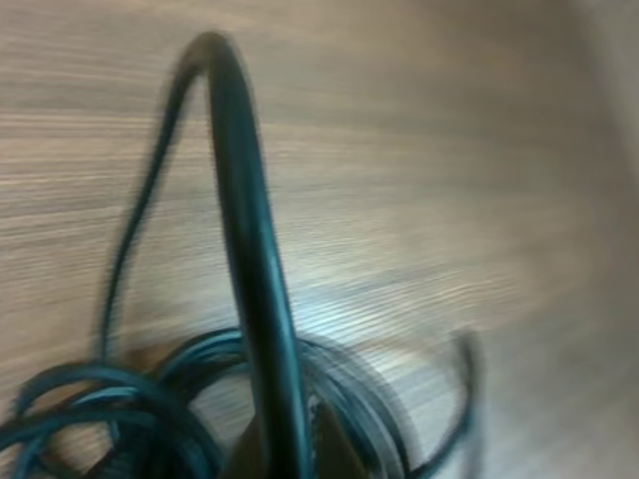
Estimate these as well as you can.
**For this image, determine the depth of the coils at <118, 416>. Answer in cm. Just the number.**
15.5

**Distance of the point at <571, 333> from camera < 20 cm? Return a boolean.**
False

**closer one? the point at <86, 446> / the point at <513, 365>**
point at <86, 446>

**I want to know how far the point at <71, 437> is from the coils at <118, 416>. Answer in cm. Just the number.**
2.1

**In this picture, how far from the camera is the point at <119, 374>? Answer in cm. Just the number.**
16.6

